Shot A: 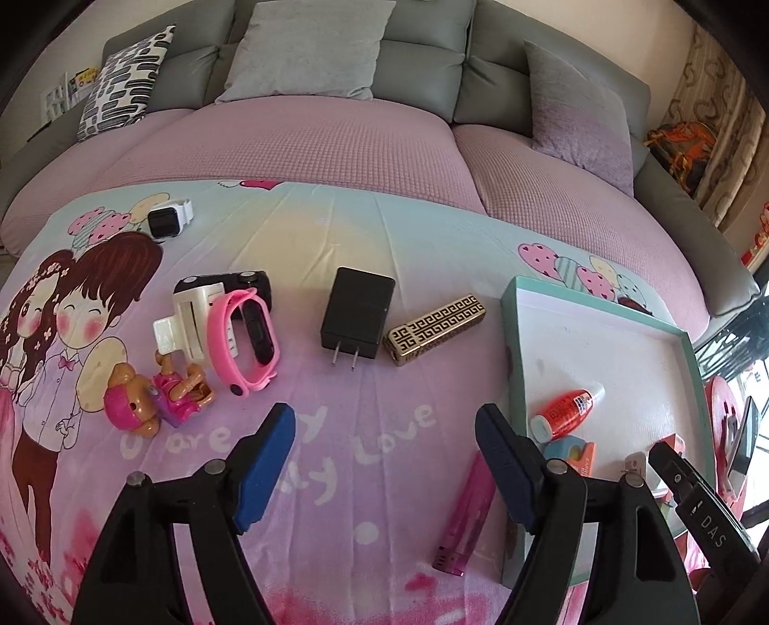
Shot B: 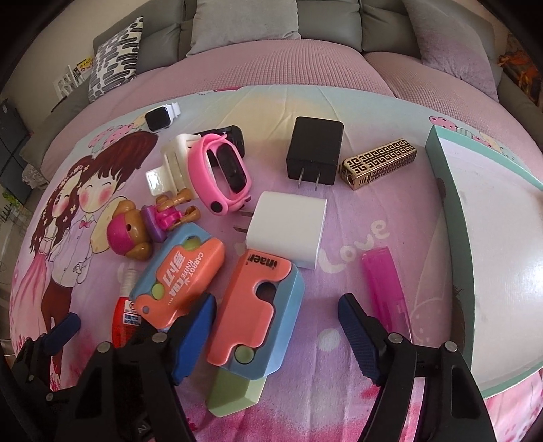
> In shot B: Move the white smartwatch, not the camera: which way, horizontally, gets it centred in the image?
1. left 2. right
2
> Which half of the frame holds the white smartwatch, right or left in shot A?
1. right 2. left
2
